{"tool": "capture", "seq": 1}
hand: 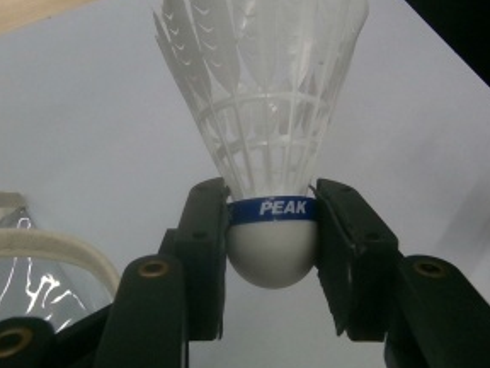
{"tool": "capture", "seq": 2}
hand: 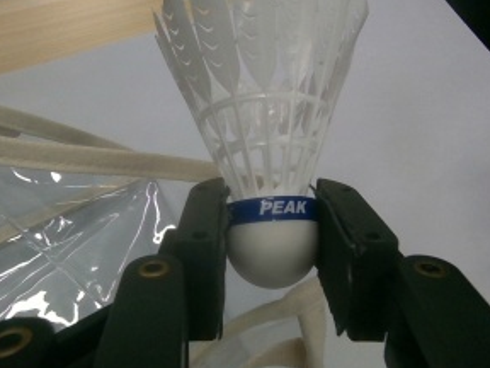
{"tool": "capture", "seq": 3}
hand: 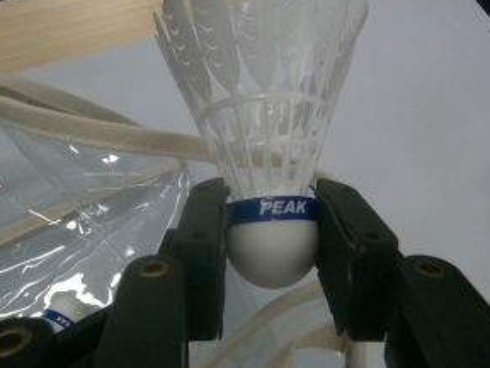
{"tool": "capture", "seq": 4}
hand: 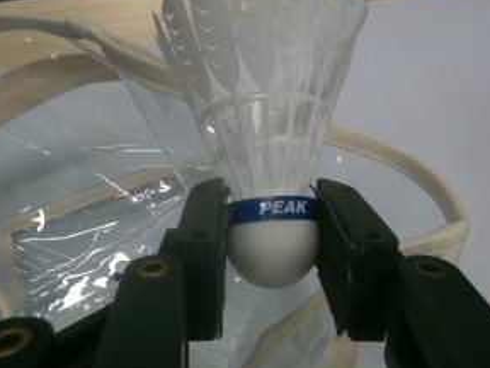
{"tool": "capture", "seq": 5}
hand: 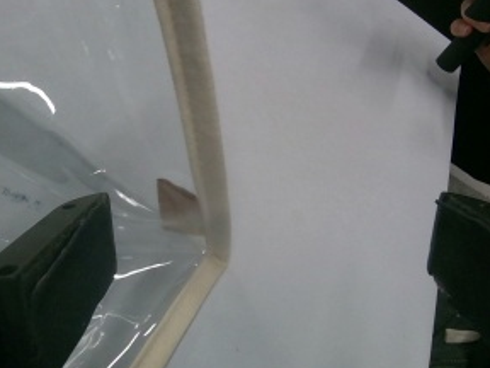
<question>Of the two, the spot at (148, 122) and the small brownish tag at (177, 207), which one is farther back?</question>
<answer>spot at (148, 122)</answer>
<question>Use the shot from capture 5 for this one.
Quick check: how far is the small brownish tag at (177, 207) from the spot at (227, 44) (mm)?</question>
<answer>199</answer>
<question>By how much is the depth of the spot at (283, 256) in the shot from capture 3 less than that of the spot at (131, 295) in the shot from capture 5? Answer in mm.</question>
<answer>68</answer>
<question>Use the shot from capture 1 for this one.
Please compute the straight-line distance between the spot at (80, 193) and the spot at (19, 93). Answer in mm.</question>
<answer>97</answer>
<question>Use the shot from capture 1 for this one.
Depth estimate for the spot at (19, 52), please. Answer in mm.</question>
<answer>299</answer>
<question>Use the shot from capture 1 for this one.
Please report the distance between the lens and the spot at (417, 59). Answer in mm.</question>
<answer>453</answer>
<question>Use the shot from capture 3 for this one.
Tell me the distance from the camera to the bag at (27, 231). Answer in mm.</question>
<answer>270</answer>
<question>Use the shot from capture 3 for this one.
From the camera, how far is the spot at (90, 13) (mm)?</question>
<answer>366</answer>
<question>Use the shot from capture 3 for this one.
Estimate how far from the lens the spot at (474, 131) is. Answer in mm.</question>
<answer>438</answer>
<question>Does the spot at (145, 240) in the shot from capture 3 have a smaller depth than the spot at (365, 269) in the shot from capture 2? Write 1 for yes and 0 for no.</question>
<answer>0</answer>
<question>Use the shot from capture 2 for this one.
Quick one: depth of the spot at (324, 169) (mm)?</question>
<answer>373</answer>
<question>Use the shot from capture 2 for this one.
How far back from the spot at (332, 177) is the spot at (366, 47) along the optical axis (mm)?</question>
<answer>86</answer>
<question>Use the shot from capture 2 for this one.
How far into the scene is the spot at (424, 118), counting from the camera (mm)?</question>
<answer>439</answer>
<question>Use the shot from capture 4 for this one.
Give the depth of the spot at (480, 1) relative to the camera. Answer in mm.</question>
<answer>531</answer>
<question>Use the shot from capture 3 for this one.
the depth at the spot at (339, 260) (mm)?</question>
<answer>81</answer>
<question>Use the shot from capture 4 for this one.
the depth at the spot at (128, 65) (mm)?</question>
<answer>146</answer>
